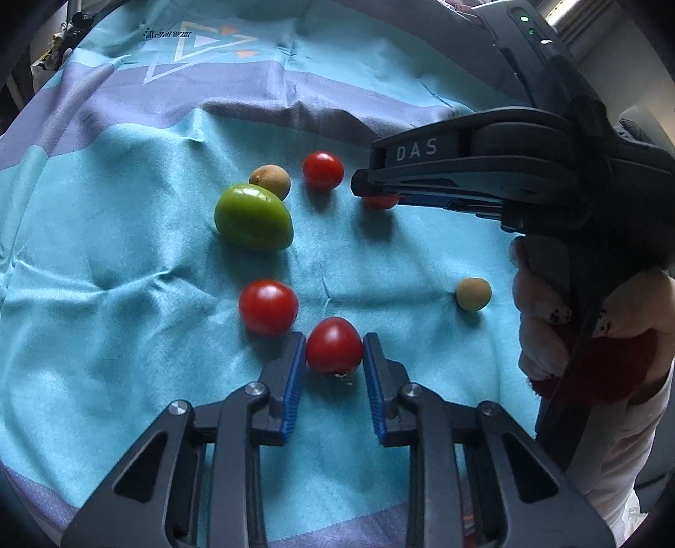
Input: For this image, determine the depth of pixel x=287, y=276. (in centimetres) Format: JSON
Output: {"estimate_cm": 14.0}
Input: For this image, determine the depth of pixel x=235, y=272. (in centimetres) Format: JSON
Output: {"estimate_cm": 12.9}
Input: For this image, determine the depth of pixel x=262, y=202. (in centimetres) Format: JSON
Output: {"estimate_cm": 12.1}
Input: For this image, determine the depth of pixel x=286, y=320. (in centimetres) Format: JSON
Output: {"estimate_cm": 11.4}
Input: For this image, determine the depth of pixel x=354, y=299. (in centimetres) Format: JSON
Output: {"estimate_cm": 15.0}
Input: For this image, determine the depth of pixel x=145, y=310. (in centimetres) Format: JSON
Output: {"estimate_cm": 8.3}
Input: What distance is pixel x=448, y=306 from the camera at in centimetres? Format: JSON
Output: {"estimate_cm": 17.1}
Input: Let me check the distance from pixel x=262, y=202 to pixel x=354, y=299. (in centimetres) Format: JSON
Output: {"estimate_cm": 7.4}
